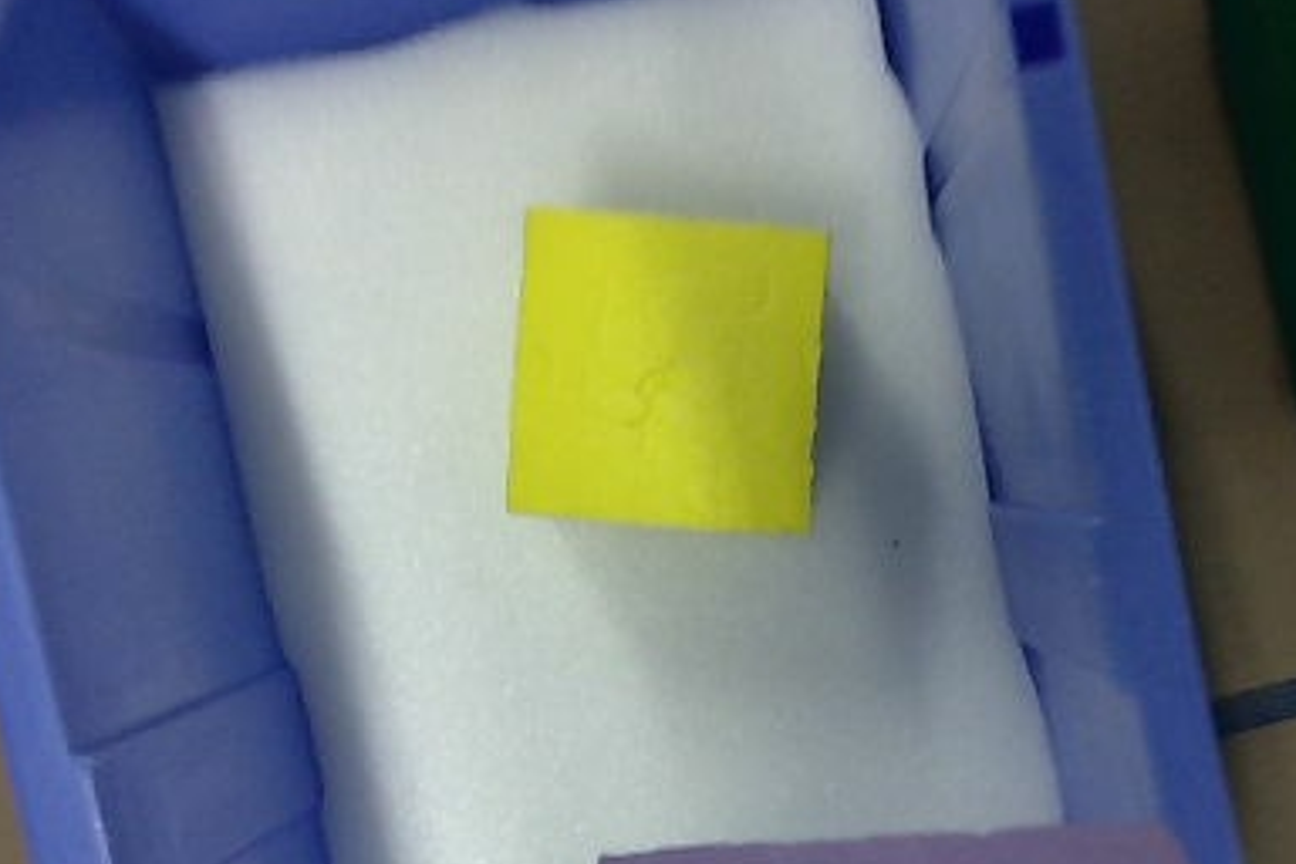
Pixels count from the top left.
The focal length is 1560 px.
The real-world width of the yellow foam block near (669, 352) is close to 6.1 centimeters.
